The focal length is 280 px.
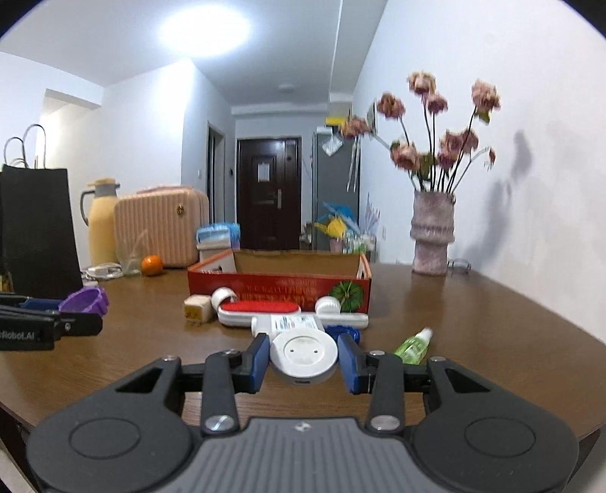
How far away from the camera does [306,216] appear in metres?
5.005

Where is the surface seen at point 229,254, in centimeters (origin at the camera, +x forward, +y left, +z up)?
(68.3, 18.5, 4.8)

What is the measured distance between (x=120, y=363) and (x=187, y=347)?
10.0 cm

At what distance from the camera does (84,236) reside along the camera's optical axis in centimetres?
281.9

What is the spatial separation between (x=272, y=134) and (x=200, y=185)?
2.049 m

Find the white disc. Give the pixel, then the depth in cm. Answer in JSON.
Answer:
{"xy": [304, 355], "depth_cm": 13.7}

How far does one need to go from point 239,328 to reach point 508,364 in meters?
0.397

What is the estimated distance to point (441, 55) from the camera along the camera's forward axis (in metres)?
0.826

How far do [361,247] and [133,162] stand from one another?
2.712 metres

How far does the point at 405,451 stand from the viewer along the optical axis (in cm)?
4.6

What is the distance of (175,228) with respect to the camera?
2.463 feet

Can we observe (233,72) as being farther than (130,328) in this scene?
Yes

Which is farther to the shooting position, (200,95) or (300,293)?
(200,95)

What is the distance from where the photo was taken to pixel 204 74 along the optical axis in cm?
283.6

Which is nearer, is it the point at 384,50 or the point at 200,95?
the point at 384,50

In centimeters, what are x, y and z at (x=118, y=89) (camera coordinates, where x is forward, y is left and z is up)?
(242.3, 237.3, 235.6)

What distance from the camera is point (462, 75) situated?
0.717 metres

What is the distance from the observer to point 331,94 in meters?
3.444
